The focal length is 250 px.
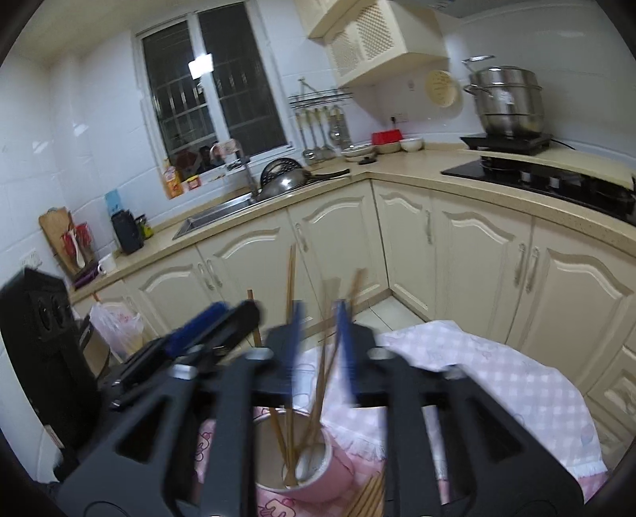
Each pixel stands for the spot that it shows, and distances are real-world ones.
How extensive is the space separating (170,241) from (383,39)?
143.3 centimetres

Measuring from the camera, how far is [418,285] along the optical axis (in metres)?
1.12

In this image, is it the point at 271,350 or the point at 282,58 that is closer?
the point at 271,350

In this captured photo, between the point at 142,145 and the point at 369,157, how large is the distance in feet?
4.76

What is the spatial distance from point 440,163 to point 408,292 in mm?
688

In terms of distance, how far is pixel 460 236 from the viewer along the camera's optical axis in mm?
741

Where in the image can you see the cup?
[330, 473]

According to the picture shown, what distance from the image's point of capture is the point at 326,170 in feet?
4.54

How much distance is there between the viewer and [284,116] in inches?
59.09

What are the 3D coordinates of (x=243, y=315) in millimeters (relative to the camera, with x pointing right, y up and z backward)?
(-44, -40, -131)

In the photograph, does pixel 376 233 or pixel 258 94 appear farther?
pixel 258 94

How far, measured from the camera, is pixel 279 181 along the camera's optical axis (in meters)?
1.20

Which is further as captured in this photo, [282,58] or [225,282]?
[282,58]

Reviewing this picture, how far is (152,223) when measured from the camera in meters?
1.33

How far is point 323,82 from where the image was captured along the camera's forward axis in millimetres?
1446

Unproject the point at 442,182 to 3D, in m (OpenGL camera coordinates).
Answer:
(0.401, 0.205, -0.722)

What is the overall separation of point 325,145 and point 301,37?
86.5cm

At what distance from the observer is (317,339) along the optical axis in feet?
4.29
